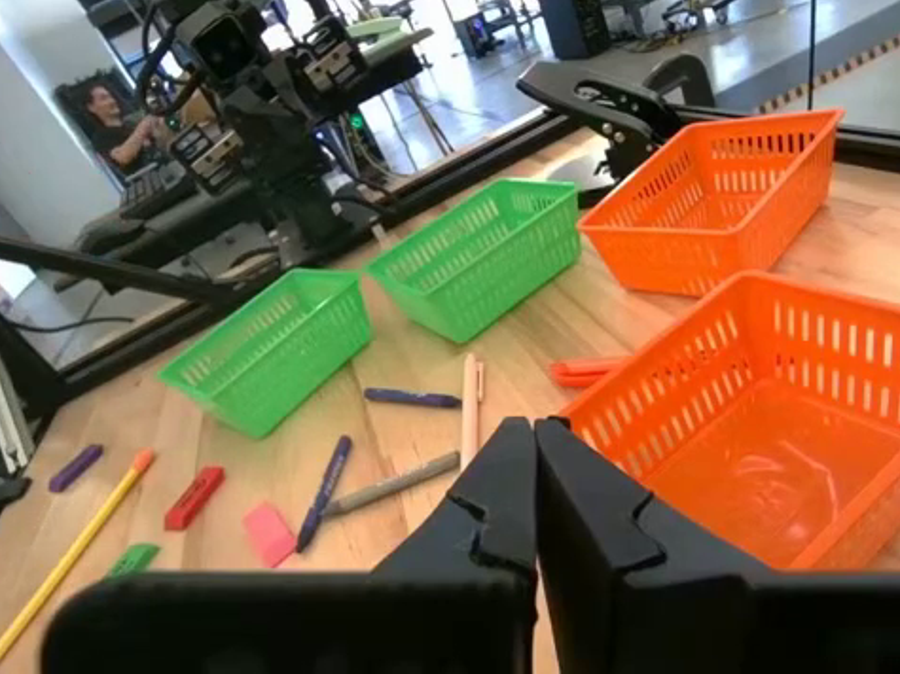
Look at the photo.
Prompt: Is the orange bin near (x=683, y=209) to the left or right of the green bin near (x=476, y=283) in the image?
Response: Right

Prompt: Robot gripper fingers open to 300mm: is the orange bin near (x=683, y=209) too wide to fit between them? Reply YES or NO.
Response: NO

